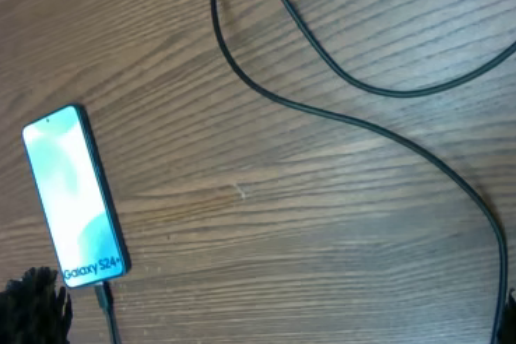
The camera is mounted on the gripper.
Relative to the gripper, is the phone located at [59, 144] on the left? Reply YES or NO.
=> YES.
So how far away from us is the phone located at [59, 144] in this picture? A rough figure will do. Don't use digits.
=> Four hundred nine millimetres.
